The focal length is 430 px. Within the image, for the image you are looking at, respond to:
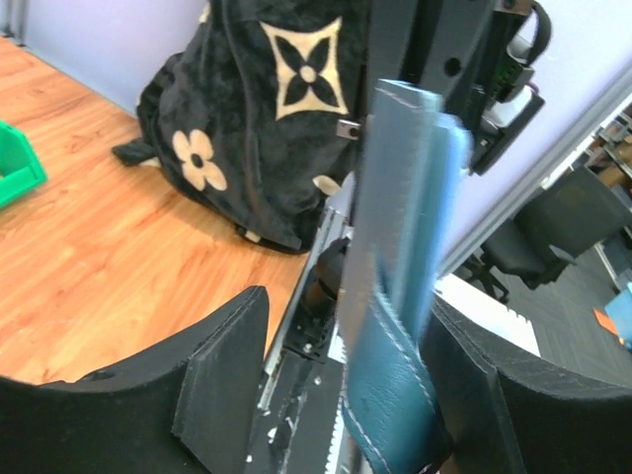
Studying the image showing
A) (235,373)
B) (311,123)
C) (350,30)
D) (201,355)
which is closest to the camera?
(201,355)

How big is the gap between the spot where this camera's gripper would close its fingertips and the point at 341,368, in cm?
52.7

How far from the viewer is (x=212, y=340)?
9.5 centimetres

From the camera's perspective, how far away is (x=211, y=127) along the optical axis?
0.648 metres

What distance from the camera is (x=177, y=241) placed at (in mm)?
671

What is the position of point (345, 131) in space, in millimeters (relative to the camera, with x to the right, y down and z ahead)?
(17, -62, 251)

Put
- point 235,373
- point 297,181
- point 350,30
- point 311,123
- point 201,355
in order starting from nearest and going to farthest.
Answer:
point 201,355, point 235,373, point 350,30, point 311,123, point 297,181

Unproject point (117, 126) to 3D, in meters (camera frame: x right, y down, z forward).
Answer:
(-0.362, -0.201, 0.797)

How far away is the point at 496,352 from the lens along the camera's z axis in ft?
0.279

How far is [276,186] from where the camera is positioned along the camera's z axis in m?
0.684

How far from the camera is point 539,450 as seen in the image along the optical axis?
0.176 feet

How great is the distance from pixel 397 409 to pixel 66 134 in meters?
0.784

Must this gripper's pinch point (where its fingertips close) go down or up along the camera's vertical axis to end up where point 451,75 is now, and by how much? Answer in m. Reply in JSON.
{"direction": "up", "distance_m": 0.093}

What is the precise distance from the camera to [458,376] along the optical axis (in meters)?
0.087

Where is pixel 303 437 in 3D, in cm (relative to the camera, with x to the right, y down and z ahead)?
(-1.5, 25.4, 53.5)

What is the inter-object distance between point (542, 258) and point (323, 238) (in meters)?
1.908

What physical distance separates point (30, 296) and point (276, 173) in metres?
0.357

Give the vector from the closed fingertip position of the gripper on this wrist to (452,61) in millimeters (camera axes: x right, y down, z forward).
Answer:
(53, -99, 39)

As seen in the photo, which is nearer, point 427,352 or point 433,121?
point 433,121

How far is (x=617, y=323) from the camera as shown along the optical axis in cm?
352.8

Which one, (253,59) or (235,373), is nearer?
(235,373)

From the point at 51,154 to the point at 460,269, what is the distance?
7.833 ft

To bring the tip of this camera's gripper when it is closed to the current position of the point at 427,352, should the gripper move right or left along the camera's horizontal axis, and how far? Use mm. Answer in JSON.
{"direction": "right", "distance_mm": 23}

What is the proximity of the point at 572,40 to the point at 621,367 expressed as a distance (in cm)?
328.8

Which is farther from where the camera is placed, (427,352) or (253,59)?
(253,59)

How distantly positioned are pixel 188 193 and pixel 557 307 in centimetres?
333.5

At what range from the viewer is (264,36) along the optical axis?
0.573 metres
